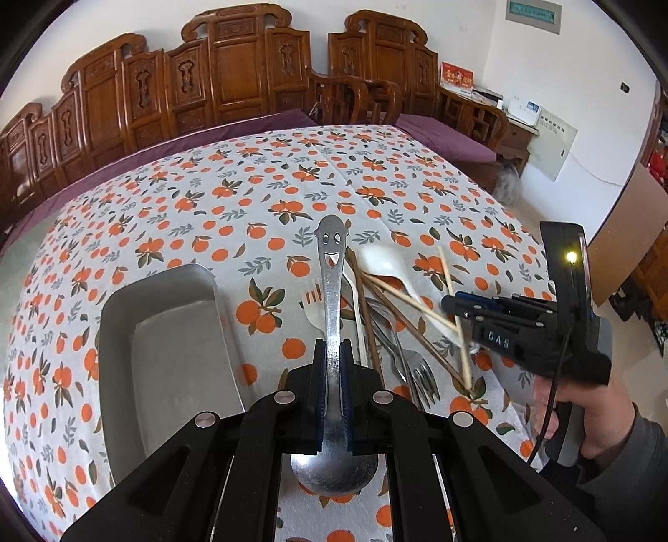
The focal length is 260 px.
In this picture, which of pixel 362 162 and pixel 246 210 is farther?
pixel 362 162

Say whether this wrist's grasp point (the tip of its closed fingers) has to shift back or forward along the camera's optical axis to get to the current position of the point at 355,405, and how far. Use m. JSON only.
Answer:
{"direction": "back", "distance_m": 0.053}

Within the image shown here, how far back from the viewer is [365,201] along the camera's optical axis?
0.372m

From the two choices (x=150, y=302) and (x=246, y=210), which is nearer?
(x=150, y=302)

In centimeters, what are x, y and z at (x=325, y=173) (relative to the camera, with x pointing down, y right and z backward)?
(-19.3, -1.5, -42.1)

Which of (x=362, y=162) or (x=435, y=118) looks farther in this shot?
(x=435, y=118)

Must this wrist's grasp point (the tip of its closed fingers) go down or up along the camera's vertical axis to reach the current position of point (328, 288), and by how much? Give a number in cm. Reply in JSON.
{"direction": "up", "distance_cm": 3.2}

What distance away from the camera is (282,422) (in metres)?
0.072

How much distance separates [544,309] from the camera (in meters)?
0.176

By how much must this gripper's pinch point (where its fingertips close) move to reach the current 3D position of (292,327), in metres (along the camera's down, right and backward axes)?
(0.006, -0.038, -0.106)

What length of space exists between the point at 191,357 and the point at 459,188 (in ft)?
1.692

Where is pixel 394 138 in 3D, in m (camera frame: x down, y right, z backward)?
(-0.382, 0.159, -0.584)

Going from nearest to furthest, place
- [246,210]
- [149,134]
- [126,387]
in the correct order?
[126,387] < [246,210] < [149,134]

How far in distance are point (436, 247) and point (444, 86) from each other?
1565mm

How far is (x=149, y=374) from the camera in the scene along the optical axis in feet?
0.611

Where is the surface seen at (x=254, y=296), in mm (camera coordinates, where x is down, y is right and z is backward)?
(13, -81, -255)

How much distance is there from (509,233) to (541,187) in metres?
1.489

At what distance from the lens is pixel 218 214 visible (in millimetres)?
336

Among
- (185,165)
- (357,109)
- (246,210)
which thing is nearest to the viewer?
(246,210)

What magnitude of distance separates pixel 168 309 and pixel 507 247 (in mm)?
474

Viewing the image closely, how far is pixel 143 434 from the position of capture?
5.85 inches

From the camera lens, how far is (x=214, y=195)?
0.367 m

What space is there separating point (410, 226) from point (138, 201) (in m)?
0.477

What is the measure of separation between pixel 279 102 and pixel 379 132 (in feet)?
2.340

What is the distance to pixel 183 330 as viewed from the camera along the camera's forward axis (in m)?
0.219

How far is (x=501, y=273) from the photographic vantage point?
30.4 cm

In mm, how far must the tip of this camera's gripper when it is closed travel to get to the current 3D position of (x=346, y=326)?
112
